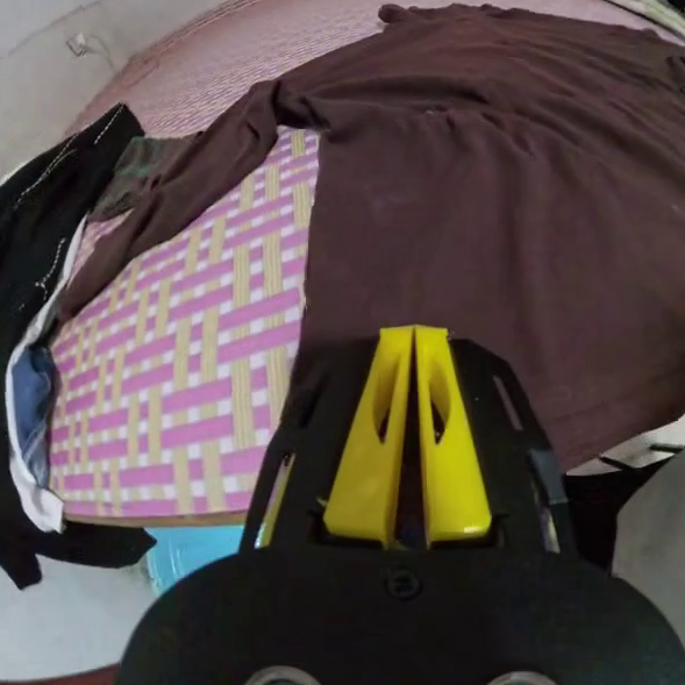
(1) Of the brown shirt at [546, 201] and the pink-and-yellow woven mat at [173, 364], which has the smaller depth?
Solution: The brown shirt.
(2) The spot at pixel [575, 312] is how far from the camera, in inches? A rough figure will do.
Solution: ~6in.
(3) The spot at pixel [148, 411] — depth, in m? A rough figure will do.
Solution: ~0.23m.
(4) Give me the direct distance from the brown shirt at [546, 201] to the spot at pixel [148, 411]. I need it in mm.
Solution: ~331mm.
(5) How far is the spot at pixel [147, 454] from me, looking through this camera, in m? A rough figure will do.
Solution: ~0.22m.
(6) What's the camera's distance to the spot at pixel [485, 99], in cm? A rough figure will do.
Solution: ~24cm.
